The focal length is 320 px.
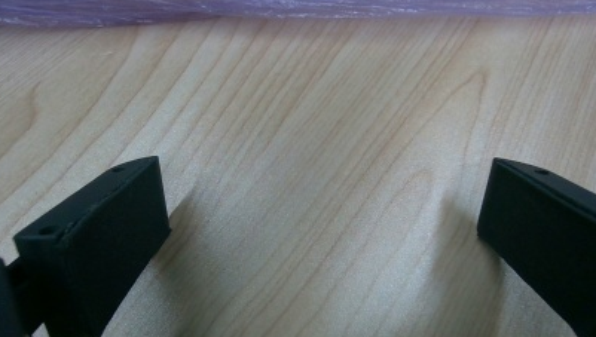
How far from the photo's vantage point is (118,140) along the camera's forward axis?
0.108m

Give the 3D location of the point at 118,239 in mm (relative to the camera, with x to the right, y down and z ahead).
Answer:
(-37, 15, 67)

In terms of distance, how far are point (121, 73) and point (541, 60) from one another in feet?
0.526

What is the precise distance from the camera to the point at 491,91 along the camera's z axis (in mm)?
117

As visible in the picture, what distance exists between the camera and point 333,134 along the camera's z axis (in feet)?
0.359

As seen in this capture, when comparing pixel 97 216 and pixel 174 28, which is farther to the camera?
pixel 174 28

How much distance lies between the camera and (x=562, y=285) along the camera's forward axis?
0.218 feet

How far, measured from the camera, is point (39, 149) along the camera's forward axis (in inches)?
4.19

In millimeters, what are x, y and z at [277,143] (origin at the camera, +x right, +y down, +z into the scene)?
(-7, -8, 108)

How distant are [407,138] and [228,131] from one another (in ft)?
0.200

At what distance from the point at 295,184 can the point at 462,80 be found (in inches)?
2.94

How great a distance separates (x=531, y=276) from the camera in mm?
73

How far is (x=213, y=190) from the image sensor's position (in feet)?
0.332

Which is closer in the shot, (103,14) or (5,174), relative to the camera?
(5,174)

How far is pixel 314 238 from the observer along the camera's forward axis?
9.5 centimetres

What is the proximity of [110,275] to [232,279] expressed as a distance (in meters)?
0.034

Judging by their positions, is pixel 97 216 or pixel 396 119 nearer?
pixel 97 216

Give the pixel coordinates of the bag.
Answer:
(293, 2)
